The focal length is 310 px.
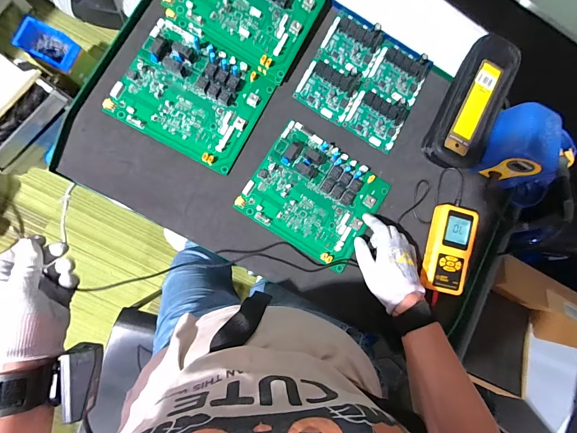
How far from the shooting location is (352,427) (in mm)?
212

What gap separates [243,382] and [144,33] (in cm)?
50.4

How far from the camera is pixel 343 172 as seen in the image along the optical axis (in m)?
0.501

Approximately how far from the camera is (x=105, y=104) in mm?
466

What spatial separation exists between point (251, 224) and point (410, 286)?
0.250 m

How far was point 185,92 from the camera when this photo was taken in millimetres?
487

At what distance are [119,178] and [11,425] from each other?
303 millimetres

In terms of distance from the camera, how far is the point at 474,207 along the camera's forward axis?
0.528 metres

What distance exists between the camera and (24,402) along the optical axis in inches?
11.53

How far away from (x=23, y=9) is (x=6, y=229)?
83.8 cm

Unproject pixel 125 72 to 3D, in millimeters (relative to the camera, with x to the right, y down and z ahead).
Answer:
(-242, -215, 473)

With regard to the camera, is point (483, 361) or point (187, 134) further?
point (483, 361)

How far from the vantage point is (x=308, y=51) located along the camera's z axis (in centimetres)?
51.6

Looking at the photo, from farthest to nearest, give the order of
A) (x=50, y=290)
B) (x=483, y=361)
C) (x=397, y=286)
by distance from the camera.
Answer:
(x=483, y=361), (x=397, y=286), (x=50, y=290)

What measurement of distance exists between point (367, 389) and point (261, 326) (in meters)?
0.144

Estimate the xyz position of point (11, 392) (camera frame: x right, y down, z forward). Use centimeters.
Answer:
(-24.5, 15.6, 28.5)

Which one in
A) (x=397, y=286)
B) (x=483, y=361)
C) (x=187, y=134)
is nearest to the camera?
(x=397, y=286)

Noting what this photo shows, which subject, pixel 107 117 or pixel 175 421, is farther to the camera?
pixel 107 117

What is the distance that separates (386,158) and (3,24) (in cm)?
155.9

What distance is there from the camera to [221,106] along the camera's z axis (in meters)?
0.491

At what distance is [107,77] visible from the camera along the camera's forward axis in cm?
46.9

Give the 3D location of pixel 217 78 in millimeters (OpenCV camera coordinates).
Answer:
(-109, -213, 483)

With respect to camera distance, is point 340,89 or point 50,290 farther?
point 340,89
